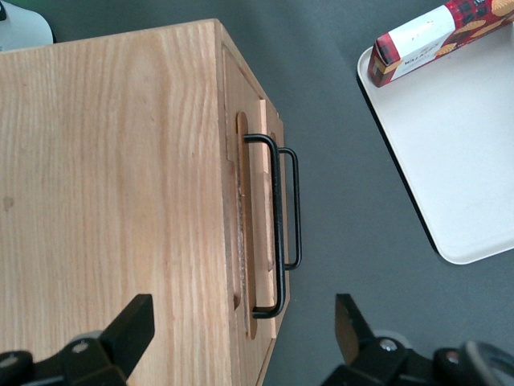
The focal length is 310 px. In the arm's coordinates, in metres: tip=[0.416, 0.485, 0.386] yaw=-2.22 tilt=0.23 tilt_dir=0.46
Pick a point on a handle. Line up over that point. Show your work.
Handle: pixel (279, 226)
Going straight down, the gripper lands at: (280, 248)
Error right in the picture ≈ 0.000 m
Error up in the picture ≈ 0.020 m
Picture right, in the arm's axes = (cos(yaw), sin(yaw)) = (cos(-2.22), sin(-2.22)) = (-0.605, -0.797)
Picture up, in the arm's axes = (-sin(yaw), cos(yaw)) = (0.797, -0.605)
Move = error right * picture right + error up * picture up = 0.000 * (-0.605, -0.797) + 0.020 * (0.797, -0.605) = (0.016, -0.012) m
New position = tip + move = (0.416, 0.485) + (0.016, -0.012) = (0.432, 0.473) m
Length of the move = sqrt(0.016^2 + (-0.012)^2) = 0.02000 m
Already lined up (within 0.02 m)? 0.02000 >= 0.02, so no
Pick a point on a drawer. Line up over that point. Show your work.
Drawer: pixel (255, 161)
Going straight down, the gripper lands at: (280, 248)
Error right in the picture ≈ -0.031 m
Error up in the picture ≈ 0.083 m
Picture right, in the arm's axes = (cos(yaw), sin(yaw)) = (cos(-2.22), sin(-2.22)) = (-0.605, -0.797)
Picture up, in the arm's axes = (-sin(yaw), cos(yaw)) = (0.797, -0.605)
Move = error right * picture right + error up * picture up = -0.031 * (-0.605, -0.797) + 0.083 * (0.797, -0.605) = (0.085, -0.026) m
New position = tip + move = (0.416, 0.485) + (0.085, -0.026) = (0.501, 0.459) m
Length of the move = sqrt(0.085^2 + (-0.026)^2) = 0.089 m
Already lined up (within 0.02 m)? 0.089 >= 0.02, so no
